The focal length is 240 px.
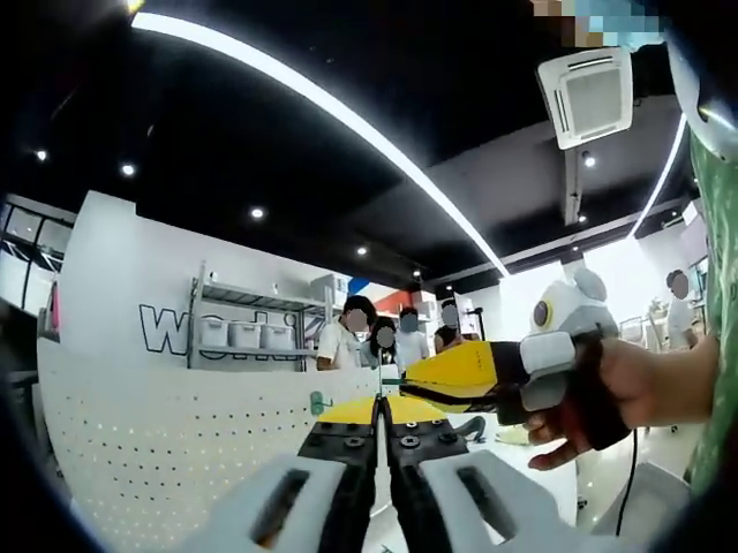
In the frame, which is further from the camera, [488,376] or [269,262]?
[269,262]

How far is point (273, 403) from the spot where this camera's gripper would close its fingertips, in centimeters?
27.7

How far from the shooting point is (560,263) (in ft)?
14.268

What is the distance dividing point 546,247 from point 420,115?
13.325 ft

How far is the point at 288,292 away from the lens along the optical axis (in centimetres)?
316.0

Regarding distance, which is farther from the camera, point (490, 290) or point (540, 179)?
point (490, 290)

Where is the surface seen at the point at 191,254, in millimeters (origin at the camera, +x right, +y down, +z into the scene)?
(-2092, -322, 2160)

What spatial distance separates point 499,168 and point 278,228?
9.583 feet

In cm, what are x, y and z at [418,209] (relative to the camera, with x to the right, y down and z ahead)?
(56.4, -101.4, 323.2)

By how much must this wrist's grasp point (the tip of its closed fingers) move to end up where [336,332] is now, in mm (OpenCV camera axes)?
(-295, 312, 1606)

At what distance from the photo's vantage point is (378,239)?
12.691 ft

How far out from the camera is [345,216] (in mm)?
3163

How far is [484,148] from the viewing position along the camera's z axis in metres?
2.117

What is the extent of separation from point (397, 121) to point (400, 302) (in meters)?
3.809

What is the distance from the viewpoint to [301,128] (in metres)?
1.814

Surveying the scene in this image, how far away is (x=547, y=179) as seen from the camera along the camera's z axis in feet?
8.320

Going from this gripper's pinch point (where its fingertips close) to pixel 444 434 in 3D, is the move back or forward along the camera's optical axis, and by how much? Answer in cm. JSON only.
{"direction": "back", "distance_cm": 5.9}

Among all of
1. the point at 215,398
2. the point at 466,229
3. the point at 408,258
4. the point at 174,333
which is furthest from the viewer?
the point at 408,258

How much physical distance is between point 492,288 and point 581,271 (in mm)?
5679

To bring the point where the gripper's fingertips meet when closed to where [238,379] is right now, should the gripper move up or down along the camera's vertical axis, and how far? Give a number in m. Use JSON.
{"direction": "down", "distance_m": 0.086}

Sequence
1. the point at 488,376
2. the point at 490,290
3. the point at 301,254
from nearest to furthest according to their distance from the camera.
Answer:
the point at 488,376 < the point at 301,254 < the point at 490,290

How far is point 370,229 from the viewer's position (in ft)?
11.761

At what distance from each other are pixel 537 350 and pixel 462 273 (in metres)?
5.556

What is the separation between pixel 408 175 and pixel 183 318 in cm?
264.6

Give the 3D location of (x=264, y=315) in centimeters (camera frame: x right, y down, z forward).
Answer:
(-139.4, 40.4, 277.9)

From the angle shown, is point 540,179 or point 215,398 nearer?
point 215,398

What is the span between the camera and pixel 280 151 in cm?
200.3
